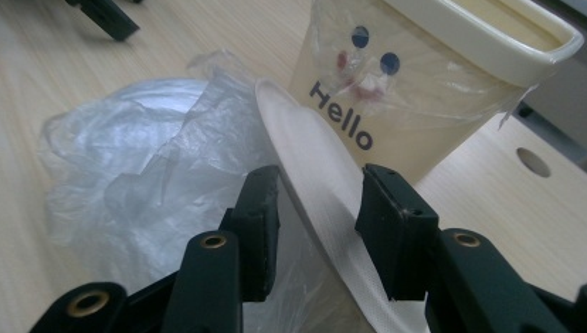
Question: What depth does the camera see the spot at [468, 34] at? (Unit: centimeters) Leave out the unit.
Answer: 15.6

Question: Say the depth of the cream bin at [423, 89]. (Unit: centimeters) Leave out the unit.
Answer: 18.5

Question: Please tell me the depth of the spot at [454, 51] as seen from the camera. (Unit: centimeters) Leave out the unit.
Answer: 16.4

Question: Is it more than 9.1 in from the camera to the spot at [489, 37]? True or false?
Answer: False.

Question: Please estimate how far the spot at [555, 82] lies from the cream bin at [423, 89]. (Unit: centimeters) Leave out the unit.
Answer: 148.7

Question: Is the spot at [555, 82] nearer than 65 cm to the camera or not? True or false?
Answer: False.

